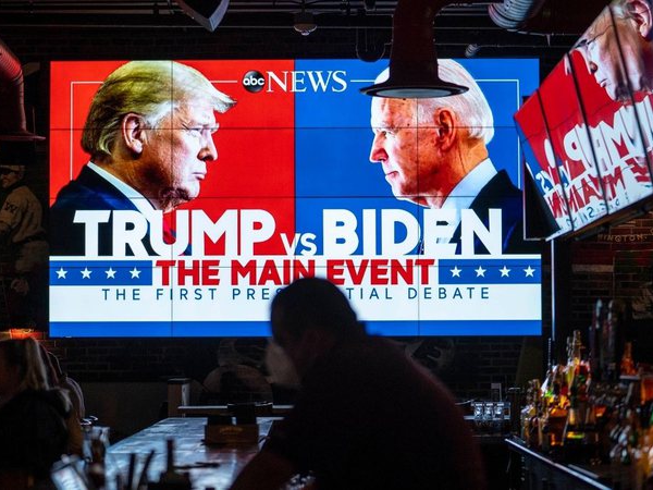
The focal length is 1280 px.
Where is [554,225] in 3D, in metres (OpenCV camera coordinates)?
(1.29, -0.11, 7.19)

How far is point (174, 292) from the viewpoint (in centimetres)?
1131

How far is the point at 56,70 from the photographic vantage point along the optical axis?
11459 millimetres

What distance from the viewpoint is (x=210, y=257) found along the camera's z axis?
37.2 feet

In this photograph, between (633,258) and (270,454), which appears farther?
(633,258)

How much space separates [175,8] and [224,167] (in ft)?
4.77

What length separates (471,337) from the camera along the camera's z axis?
1132 centimetres

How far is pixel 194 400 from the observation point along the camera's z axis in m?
11.4

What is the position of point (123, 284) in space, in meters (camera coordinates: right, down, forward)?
(-1.79, 0.35, 11.30)

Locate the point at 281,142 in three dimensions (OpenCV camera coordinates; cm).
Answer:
(-40, -92, 1143)

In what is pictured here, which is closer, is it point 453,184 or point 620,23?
point 620,23

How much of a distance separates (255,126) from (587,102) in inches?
238

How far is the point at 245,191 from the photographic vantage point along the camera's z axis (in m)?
11.4

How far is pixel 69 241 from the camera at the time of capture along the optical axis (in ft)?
37.3

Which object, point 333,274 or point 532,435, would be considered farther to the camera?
point 333,274

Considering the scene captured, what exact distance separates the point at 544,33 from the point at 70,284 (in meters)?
5.00

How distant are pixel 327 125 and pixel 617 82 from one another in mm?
6479

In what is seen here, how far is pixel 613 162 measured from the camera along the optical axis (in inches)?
214

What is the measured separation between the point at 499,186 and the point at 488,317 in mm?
1162

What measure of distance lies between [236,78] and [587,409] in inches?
283

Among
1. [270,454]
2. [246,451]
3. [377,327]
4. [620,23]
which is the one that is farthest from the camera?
[377,327]

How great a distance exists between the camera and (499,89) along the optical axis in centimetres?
1136

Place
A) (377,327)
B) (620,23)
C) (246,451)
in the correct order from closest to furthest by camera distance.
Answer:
1. (620,23)
2. (246,451)
3. (377,327)
